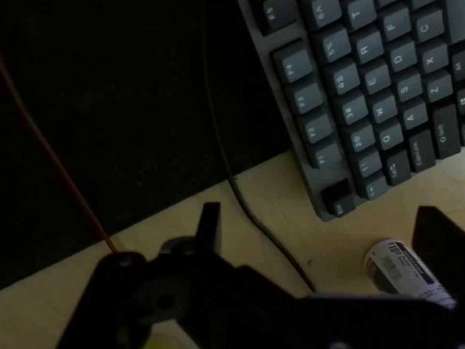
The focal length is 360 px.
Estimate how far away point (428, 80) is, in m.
0.212
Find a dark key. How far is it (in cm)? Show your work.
Location: (340, 73)
Endpoints: (325, 84), (356, 70)
Apparent size = √((356 − 325)² + (84 − 70)²) = 34 px
Physical size ≈ 1.8 cm
Depth = focal length × physical size / apparent size = 360 × 1.8 / 34 = 19.1 cm
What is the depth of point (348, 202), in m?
0.224
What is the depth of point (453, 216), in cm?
29.9
